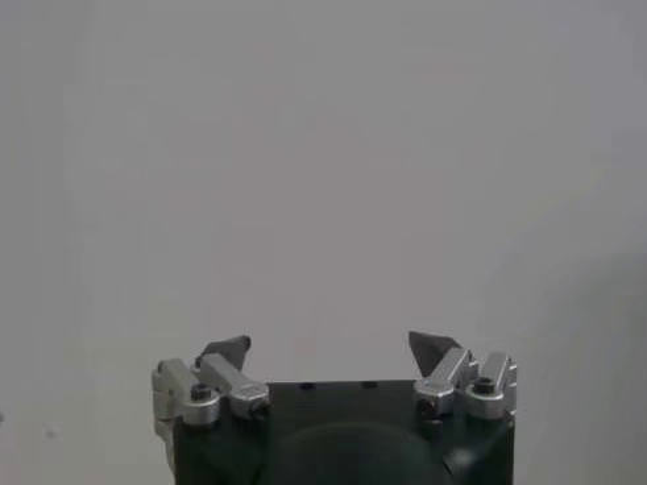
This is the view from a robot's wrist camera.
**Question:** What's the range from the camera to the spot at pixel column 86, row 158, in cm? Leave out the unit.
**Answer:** 47.5

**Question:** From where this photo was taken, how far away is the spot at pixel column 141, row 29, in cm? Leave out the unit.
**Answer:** 48.3

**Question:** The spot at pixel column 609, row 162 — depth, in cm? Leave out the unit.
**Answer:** 50.9

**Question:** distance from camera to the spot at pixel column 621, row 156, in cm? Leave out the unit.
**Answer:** 51.0

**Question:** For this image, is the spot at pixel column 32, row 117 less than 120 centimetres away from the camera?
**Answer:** Yes

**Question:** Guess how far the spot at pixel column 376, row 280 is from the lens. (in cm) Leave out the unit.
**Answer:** 48.2

